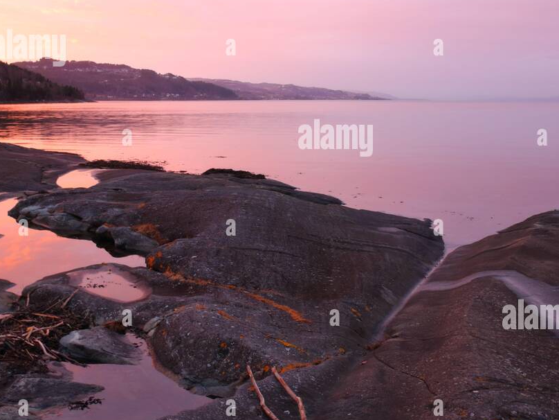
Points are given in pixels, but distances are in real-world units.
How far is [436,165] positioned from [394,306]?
43.8 meters

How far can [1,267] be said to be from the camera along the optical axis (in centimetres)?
2122

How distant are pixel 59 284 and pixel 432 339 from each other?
11614 millimetres

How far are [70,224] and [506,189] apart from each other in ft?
110

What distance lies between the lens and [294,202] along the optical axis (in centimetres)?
2538

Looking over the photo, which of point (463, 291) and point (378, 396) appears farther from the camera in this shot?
point (463, 291)

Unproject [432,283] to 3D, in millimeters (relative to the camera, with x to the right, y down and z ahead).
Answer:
(5925, 2843, 19651)

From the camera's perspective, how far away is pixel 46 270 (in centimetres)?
2089

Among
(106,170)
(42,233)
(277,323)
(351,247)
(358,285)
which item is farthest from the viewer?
(106,170)

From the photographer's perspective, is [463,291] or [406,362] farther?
[463,291]

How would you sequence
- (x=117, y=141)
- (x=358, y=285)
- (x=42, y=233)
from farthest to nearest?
(x=117, y=141) > (x=42, y=233) > (x=358, y=285)

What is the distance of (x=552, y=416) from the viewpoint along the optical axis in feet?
29.1

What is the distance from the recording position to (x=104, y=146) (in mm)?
73210

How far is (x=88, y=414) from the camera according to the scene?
427 inches

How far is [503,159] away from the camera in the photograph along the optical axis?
61871 millimetres

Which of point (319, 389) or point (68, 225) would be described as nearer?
point (319, 389)

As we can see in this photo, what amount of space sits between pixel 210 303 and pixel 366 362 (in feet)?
16.6

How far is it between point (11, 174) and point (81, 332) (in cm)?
3231

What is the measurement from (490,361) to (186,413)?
21.1 ft

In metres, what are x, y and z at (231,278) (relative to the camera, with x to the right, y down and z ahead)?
(-1.57, 2.30, 17.95)

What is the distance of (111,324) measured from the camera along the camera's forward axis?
1489cm

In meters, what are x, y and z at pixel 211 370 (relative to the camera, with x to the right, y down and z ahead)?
(-1.51, 3.63, 12.34)

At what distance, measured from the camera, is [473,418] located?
8.88 m
